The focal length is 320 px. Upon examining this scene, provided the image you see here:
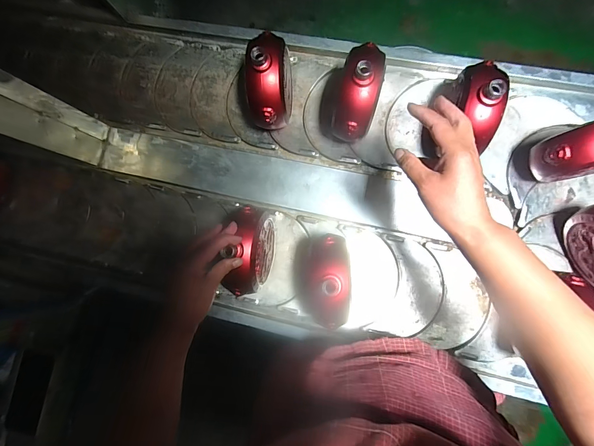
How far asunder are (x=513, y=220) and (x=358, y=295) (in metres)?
0.29

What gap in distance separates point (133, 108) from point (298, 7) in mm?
980

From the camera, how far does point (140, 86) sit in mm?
632

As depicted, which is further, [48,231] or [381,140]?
[48,231]

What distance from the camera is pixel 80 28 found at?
2.127 feet

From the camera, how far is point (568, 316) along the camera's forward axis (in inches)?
10.48

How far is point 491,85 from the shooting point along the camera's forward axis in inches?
16.00

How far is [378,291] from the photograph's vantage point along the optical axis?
1.845 ft

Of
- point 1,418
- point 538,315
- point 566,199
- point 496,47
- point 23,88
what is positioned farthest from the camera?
point 496,47

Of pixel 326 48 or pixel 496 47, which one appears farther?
pixel 496 47

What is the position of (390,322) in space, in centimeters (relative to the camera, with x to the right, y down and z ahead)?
(16.2, 17.3, 55.5)

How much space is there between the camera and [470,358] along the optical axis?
0.53m

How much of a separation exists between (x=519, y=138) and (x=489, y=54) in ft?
3.21

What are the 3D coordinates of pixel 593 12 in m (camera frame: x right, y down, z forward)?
(1.053, -0.749, 1.134)

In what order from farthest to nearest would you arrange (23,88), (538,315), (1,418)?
(1,418) → (23,88) → (538,315)

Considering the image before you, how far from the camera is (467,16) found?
1.25 m

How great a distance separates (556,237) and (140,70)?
2.669ft

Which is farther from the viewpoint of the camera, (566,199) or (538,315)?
(566,199)

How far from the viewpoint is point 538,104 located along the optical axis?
1.766ft

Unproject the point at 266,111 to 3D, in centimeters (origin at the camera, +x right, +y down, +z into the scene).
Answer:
(-4.7, -17.3, 49.5)

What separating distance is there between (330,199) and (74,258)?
1.671ft

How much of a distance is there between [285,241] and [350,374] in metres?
0.27

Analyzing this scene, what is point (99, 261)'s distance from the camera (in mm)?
621
